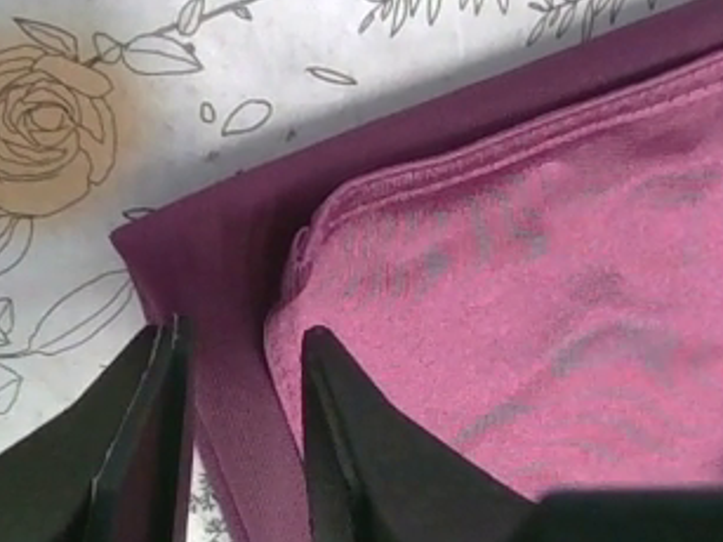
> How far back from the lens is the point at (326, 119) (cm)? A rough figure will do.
About 16 cm.
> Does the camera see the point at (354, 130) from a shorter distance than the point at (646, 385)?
Yes
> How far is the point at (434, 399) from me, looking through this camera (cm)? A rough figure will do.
It's 19 cm away.
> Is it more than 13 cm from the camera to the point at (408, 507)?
No
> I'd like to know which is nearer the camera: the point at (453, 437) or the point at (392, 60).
I'd say the point at (392, 60).
